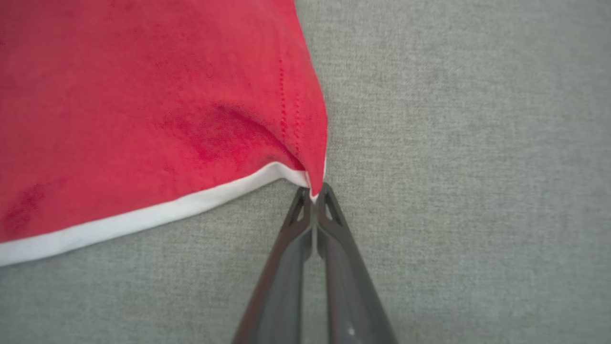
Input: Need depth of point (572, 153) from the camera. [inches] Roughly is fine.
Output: Close to 4 inches.
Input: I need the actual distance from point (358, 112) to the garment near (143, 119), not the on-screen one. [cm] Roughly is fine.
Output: Roughly 10 centimetres.
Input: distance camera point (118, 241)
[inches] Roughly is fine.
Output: About 4 inches from the camera.
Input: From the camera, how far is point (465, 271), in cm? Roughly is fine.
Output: It's 10 centimetres away.
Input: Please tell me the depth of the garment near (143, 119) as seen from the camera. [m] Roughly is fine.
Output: About 0.11 metres.
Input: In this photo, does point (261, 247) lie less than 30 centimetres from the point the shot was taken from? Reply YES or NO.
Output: YES
